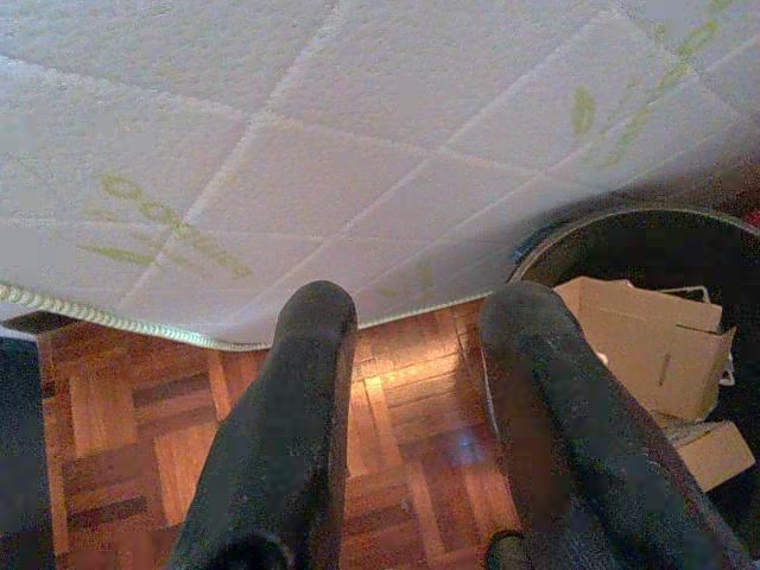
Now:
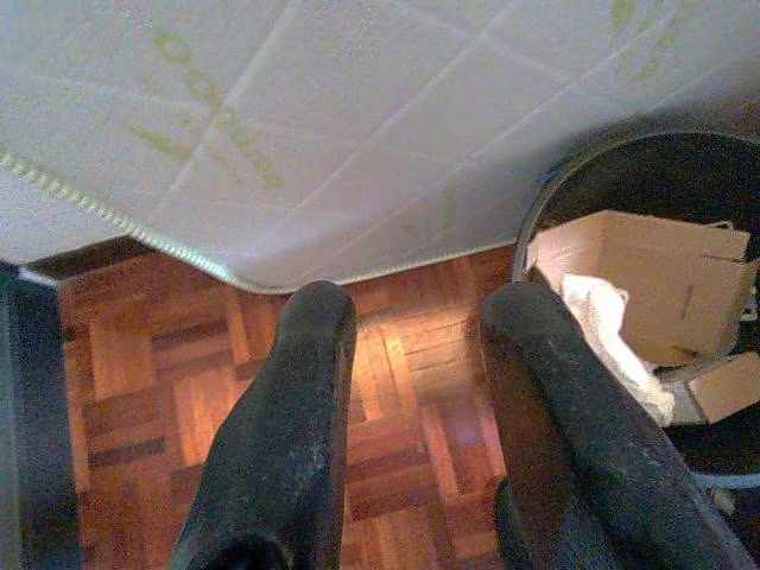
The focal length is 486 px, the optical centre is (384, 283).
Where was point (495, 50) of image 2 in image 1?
[457, 159]
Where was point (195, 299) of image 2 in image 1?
[176, 353]
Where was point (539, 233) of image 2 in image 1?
hidden
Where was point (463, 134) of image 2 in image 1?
[432, 223]
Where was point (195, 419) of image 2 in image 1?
[177, 477]
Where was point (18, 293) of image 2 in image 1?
out of view
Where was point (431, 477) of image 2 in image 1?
[416, 535]
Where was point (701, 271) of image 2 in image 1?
[677, 340]
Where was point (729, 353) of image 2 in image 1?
[710, 418]
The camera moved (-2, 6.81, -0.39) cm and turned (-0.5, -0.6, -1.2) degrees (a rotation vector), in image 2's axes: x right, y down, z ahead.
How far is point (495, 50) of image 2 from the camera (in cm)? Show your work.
Same point in image 1: (457, 159)
Lens distortion: small
Corrected for the turn = (457, 159) rotated by (0.5, 0.6, 1.2) degrees = (465, 156)
Disparity in y = 156 − 50 = 106 px
Pixels from centre = 156 − 283 = -127 px
Depth = (focal length × move down − pixels from centre × move ahead) / disparity = (486 × 6.81 − (-127) × (-0.39)) / 106 = (3309.66 − 49.53) / 106 = 3260.13 / 106 = 30.8 cm
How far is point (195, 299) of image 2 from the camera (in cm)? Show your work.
Same point in image 1: (176, 353)
Lens distortion: small
Corrected for the turn = (176, 353) rotated by (0.5, 0.6, 1.2) degrees = (181, 344)
Disparity in y = 344 − 299 = 45 px
Pixels from centre = 344 − 283 = 61 px
Depth = (focal length × move down − pixels from centre × move ahead) / disparity = (486 × 6.81 − 61 × (-0.39)) / 45 = (3309.66 − (-23.79)) / 45 = 3333.45 / 45 = 74.1 cm
